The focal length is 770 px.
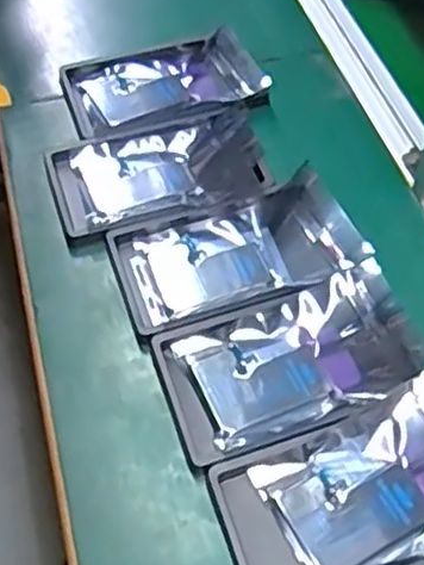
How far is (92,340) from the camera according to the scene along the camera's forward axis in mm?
519

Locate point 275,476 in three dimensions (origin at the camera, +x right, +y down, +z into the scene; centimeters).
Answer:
(3.8, 11.2, 46.1)

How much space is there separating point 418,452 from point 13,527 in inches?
37.60

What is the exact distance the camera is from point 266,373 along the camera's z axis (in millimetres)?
500

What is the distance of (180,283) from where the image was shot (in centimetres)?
54.1

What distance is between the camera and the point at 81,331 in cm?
52.3

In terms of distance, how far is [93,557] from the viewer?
0.443 metres

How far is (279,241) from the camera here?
1.813 feet

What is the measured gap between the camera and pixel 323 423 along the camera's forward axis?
0.476 meters

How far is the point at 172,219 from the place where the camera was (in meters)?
0.566

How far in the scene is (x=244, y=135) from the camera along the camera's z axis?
0.583 meters

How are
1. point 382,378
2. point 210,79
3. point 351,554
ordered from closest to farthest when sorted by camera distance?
point 351,554 < point 382,378 < point 210,79

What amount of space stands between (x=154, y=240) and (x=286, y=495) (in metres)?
0.204

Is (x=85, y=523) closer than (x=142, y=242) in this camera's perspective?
Yes

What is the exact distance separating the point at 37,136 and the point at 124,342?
7.89 inches

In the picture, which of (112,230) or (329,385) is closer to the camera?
(329,385)

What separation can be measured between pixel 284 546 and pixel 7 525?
931mm

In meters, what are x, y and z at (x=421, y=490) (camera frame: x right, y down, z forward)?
(0.121, 0.119, 0.455)

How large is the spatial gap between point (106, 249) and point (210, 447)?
16.7cm

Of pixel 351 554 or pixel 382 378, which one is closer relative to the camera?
pixel 351 554

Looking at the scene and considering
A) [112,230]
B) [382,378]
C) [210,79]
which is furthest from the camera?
[210,79]

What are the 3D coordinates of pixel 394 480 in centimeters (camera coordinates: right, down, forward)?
(10.7, 11.5, 45.8)

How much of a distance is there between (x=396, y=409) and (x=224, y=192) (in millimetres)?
204
